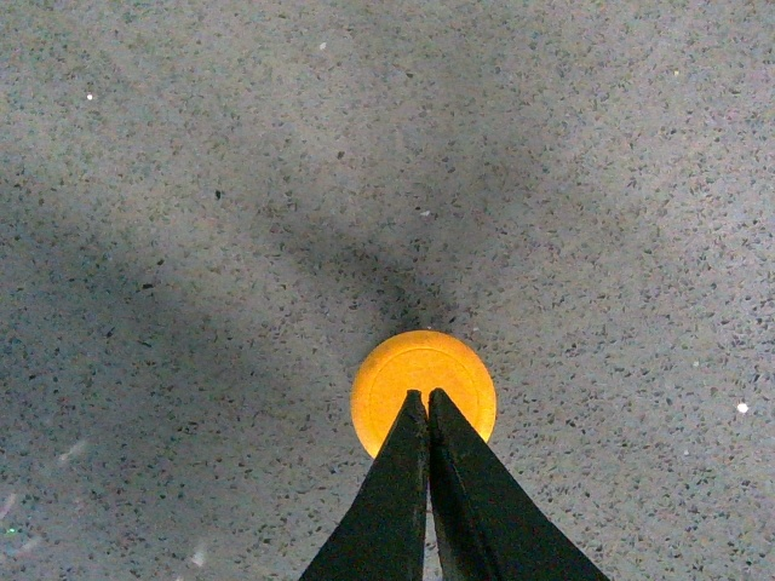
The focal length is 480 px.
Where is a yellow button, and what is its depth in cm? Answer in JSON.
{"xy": [424, 362], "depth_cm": 12.7}
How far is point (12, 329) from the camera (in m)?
0.204
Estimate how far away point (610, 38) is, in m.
0.229
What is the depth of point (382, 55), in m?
0.227
